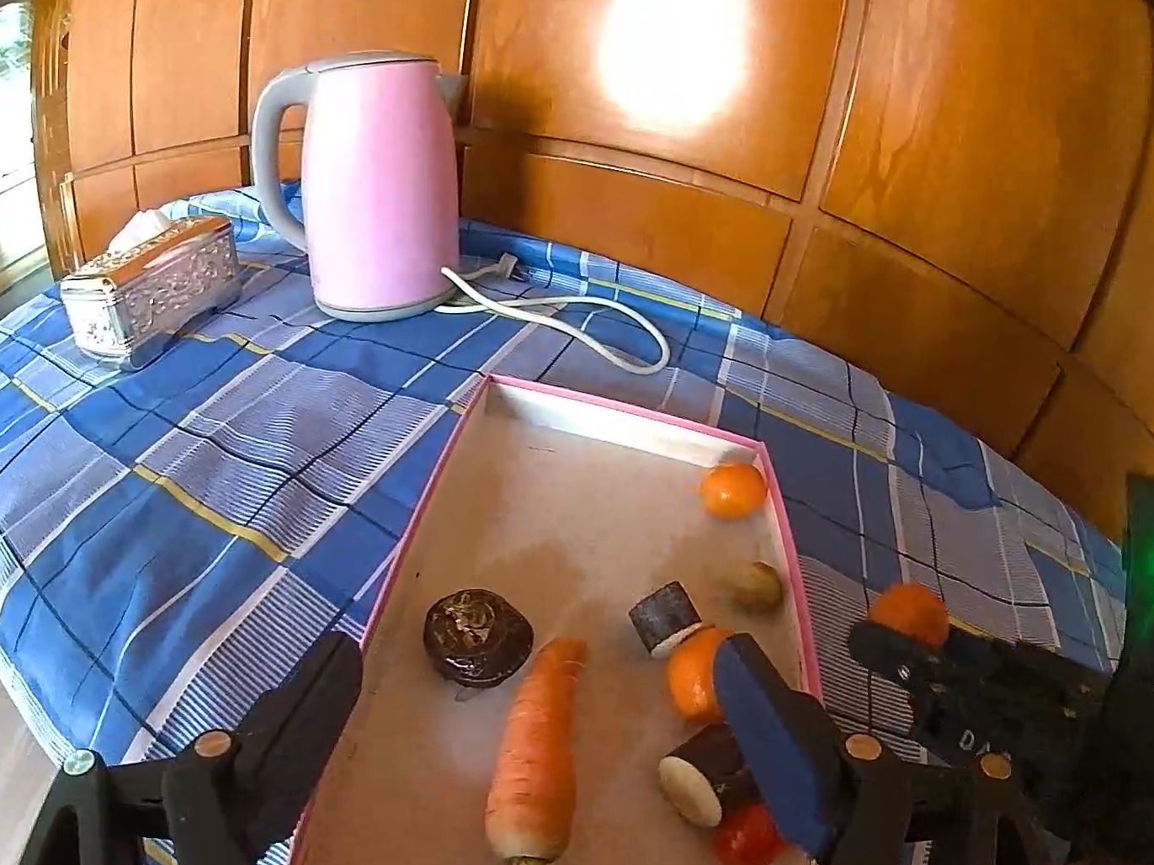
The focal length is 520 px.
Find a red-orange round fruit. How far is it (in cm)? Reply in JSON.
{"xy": [734, 490], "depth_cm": 28.5}
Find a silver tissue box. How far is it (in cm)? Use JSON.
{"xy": [130, 301], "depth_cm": 32.5}
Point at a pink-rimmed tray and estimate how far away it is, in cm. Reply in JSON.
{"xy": [561, 502], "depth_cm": 29.0}
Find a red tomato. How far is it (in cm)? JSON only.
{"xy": [748, 841], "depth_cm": 14.6}
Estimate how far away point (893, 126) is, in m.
0.312
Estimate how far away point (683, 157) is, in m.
0.428
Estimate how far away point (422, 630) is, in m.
0.219
